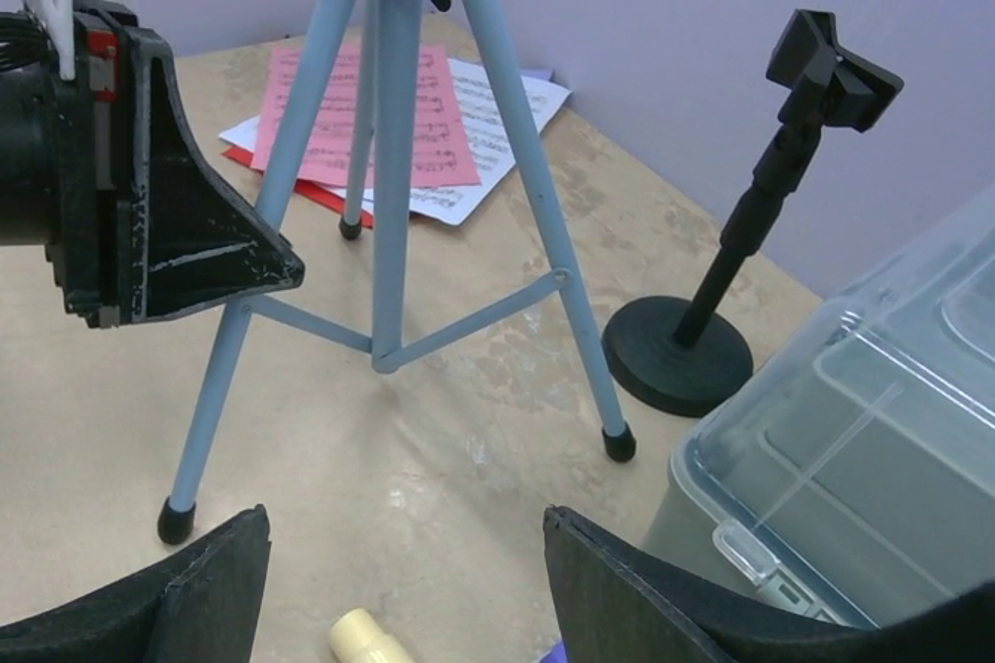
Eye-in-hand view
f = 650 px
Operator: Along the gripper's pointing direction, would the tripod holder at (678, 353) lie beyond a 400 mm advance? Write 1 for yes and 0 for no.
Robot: 0
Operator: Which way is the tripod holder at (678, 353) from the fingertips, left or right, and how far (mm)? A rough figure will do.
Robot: Right by 195 mm
